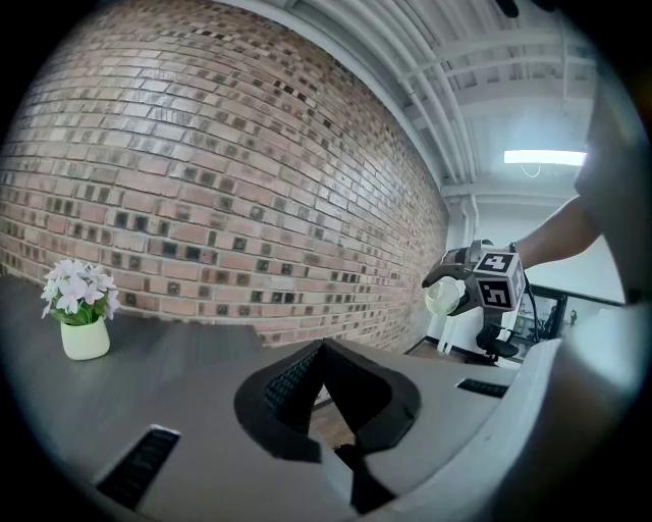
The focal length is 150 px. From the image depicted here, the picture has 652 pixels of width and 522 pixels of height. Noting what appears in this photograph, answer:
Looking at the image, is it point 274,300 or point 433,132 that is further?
point 433,132

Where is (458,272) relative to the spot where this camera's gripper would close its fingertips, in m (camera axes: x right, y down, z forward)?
(0.245, -0.028, 0.129)

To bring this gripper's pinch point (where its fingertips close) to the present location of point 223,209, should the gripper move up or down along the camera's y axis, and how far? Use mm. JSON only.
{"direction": "up", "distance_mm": 217}

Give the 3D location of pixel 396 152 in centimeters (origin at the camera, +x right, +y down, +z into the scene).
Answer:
(56.7, -86.0, 102.6)

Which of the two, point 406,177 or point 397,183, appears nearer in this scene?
point 397,183

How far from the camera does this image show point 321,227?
2.249 feet

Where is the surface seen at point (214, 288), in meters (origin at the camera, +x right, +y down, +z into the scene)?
(-0.378, 0.098, 0.450)

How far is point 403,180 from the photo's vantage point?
1124 millimetres

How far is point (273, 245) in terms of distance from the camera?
564 mm

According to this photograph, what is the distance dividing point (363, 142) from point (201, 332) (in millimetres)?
1194

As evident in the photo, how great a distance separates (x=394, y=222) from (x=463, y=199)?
1.886 metres

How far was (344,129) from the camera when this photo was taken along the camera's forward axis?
68.9 centimetres

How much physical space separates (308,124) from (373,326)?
1.323 metres

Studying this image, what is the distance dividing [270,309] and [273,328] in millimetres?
94

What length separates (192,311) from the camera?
1.335 ft

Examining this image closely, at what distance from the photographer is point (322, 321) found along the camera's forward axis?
76.6 cm

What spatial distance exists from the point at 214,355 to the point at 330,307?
0.568 m

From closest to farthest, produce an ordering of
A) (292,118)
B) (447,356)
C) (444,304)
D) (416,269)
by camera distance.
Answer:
(444,304) → (292,118) → (416,269) → (447,356)

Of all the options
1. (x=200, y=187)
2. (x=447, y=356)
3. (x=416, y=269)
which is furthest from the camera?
(x=447, y=356)

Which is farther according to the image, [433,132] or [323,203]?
[433,132]

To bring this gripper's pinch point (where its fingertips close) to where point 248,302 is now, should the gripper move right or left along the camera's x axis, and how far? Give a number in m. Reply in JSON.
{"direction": "left", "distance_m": 0.299}

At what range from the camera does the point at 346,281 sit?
2.747 feet

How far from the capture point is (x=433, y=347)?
2281 millimetres

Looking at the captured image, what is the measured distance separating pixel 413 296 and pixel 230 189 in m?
1.814

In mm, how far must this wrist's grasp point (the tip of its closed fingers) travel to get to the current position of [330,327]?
773

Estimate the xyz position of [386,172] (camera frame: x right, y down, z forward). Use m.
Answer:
(0.425, -0.609, 0.958)

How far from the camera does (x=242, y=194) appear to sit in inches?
18.42
